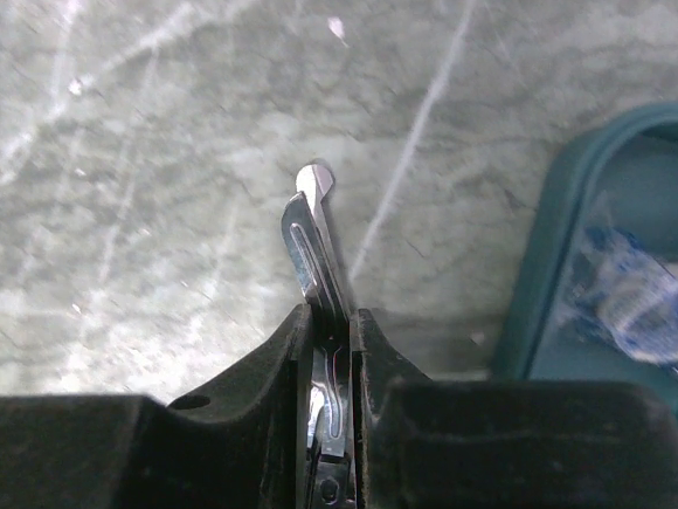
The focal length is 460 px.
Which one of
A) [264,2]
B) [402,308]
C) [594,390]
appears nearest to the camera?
[594,390]

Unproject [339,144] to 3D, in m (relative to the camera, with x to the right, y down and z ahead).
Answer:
(0.000, -0.034, 0.141)

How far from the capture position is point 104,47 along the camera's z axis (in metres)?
0.135

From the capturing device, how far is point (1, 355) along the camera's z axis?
0.158 m

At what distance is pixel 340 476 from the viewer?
0.164 metres

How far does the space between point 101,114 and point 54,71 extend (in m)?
0.017

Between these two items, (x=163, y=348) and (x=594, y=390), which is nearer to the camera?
(x=594, y=390)

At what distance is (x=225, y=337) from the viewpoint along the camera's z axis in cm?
15.6

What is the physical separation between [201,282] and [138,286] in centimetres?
2.1

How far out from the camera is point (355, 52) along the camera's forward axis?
0.443ft

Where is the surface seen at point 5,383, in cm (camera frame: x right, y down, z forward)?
(-11.5, 4.5, 16.0)

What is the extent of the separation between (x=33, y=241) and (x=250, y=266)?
0.228 ft

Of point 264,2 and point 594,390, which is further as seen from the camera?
point 264,2

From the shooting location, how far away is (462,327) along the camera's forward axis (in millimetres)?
155

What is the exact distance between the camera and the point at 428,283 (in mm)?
151

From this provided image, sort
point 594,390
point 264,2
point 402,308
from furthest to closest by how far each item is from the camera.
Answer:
point 402,308 → point 264,2 → point 594,390

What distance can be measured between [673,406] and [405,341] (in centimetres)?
10.1

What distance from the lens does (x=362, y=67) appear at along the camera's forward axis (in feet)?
0.446

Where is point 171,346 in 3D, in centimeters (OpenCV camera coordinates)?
(-5.7, 3.1, 15.7)

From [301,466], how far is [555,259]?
0.275 ft

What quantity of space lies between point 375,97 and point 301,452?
10.0 centimetres

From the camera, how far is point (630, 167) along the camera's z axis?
140 millimetres

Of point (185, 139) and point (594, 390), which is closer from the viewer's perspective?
point (594, 390)
